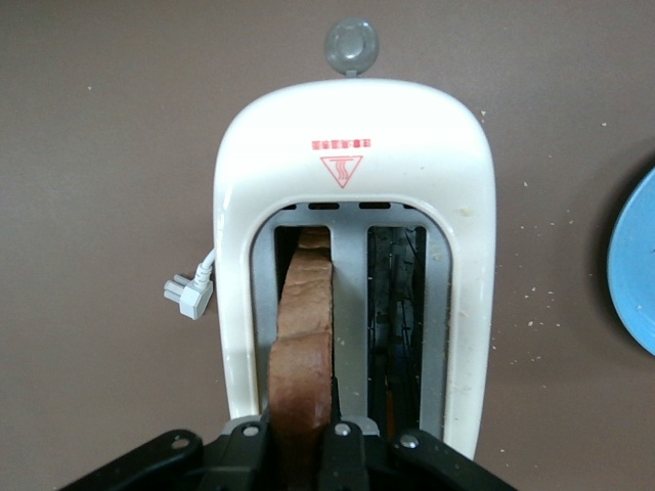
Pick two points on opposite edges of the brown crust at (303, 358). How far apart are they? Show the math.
True span ≈ 2.1 cm
Endpoints: (268, 358), (332, 358)
Span in pixels = 332 - 268 = 64 px
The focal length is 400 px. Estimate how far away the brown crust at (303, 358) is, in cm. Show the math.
Distance = focal length · true span / span in pixels = 400 · 2.1 / 64 = 13.1 cm
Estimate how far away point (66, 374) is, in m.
0.400
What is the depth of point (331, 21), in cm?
29.8
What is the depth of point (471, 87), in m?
0.299
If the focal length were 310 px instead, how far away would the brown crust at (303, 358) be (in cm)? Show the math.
Distance = focal length · true span / span in pixels = 310 · 2.1 / 64 = 10.2 cm
